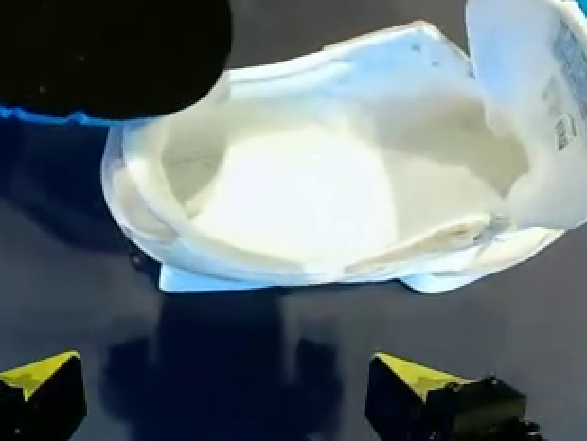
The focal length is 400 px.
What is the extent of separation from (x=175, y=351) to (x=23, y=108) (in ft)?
0.584

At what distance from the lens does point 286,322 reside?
0.724 feet

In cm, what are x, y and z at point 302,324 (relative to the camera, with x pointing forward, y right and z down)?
(22.2, 0.6, 5.9)

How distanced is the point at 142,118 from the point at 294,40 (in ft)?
0.637

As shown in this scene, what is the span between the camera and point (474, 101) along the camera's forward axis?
0.526 ft

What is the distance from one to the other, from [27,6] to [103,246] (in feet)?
0.570

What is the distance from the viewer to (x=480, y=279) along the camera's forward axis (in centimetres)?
24.3

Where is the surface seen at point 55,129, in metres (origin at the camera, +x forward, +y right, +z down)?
(0.214, -0.148, -0.058)

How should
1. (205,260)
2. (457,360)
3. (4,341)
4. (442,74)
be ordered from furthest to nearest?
(457,360)
(4,341)
(442,74)
(205,260)

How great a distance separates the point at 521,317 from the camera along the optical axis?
0.245m

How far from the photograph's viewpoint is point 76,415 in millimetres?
90

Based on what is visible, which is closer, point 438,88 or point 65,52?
point 65,52

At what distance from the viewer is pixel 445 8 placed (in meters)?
0.272

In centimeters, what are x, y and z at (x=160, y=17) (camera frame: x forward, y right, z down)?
(8.4, -3.1, -5.0)

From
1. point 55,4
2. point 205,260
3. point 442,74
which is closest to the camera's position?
point 55,4

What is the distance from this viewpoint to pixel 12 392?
0.202ft

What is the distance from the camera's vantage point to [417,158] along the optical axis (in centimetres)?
20.0

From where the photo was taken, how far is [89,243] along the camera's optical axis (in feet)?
0.686

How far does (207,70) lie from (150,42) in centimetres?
1.8

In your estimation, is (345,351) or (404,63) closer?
(404,63)

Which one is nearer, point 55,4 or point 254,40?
point 55,4

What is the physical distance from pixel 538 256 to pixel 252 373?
21.5 cm

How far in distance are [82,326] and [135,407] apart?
0.057 meters
